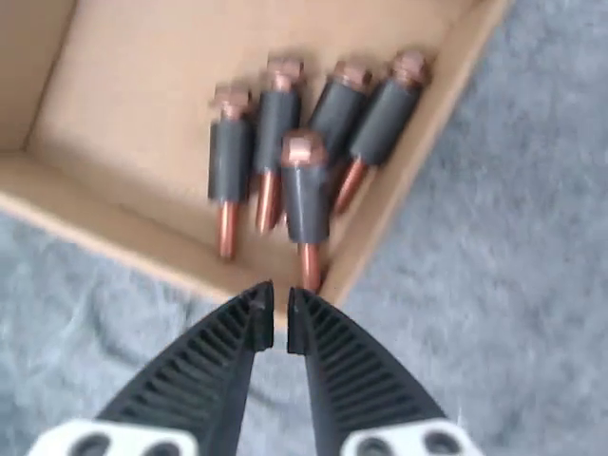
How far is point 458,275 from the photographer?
0.209 meters

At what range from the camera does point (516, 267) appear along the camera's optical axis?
20.8 centimetres

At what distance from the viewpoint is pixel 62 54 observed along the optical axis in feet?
0.653

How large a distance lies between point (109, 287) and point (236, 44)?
133 millimetres

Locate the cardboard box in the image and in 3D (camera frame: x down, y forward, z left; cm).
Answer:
[115,223], at (-0.1, 18.6, 8.0)

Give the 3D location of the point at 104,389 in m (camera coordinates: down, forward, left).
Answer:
(0.085, 0.225, 0.102)

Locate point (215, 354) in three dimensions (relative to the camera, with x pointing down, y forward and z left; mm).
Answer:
(30, 99, 20)

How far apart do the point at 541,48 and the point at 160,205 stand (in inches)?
7.51

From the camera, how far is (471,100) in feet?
0.653

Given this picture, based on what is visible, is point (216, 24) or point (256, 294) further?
point (216, 24)

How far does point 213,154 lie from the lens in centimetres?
19.1

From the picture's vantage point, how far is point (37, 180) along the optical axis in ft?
0.619

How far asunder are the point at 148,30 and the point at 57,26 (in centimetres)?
3.8

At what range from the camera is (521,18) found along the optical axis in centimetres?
19.3

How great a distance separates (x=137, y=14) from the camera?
0.198 meters

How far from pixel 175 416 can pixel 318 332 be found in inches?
1.62
